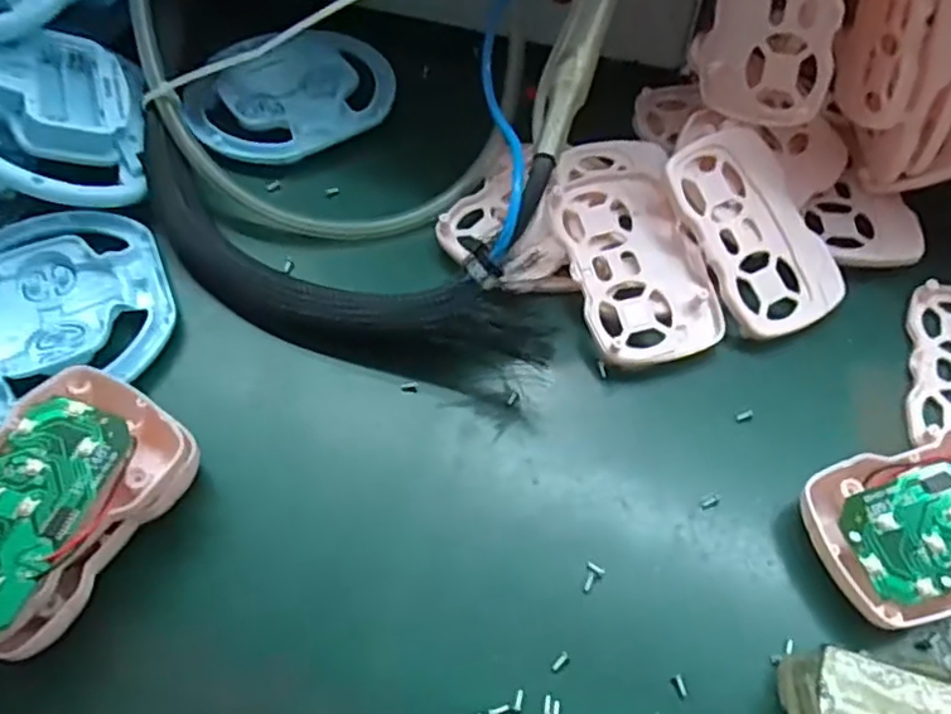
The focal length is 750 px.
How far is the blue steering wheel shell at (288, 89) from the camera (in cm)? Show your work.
Opposite edges: (199, 141), (385, 58)
Real size ≈ 10.4 cm
Size in the image = √((385 − 199)² + (141 − 58)²) = 204 px
Depth = focal length × real size / size in the image = 750 × 10.4 / 204 = 38.2 cm
